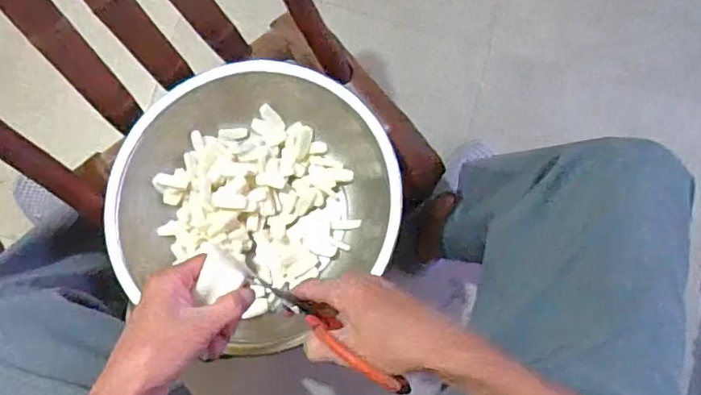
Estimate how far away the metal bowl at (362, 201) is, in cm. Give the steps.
Opposite edges: (104, 207), (402, 207)
Physical size ≈ 36.6 cm
Apparent size = 402 - 104 = 298 px
Focal length ≈ 550 px
Depth = focal length * physical size / apparent size = 550 * 36.6 / 298 = 67.6 cm
